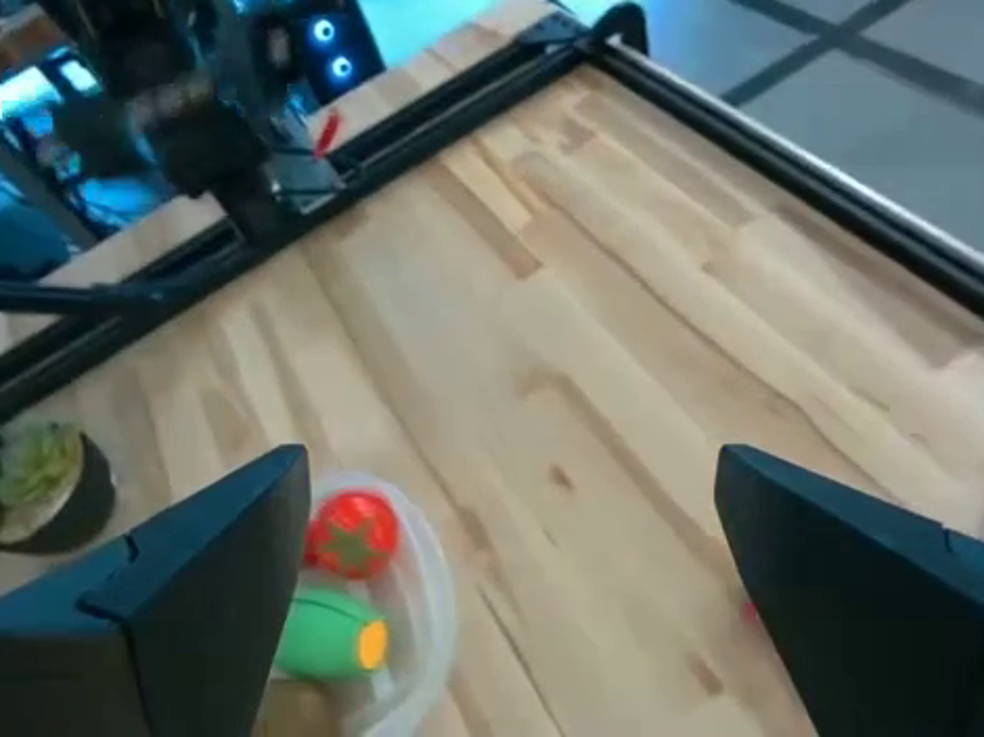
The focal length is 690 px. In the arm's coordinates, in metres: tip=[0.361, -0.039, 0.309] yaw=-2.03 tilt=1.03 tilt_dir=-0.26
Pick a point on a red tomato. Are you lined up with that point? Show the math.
Red tomato: pixel (352, 528)
Spot straight below the gripper: below the picture
Error right in the picture ~ -0.169 m
Error up in the picture ~ 0.115 m
Picture right, in the arm's axes = (cos(yaw), sin(yaw)) = (cos(-2.03), sin(-2.03)) = (-0.443, -0.896)
Picture up, in the arm's axes = (-sin(yaw), cos(yaw)) = (0.896, -0.443)
Move = error right * picture right + error up * picture up = -0.169 * (-0.443, -0.896) + 0.115 * (0.896, -0.443) = (0.178, 0.100) m
New position = tip + move = (0.361, -0.039) + (0.178, 0.100) = (0.539, 0.061) m
Length of the move = sqrt(0.178**2 + 0.100**2) = 0.204 m
Lined up (within 0.02 m)? 0.204 >= 0.02, so no
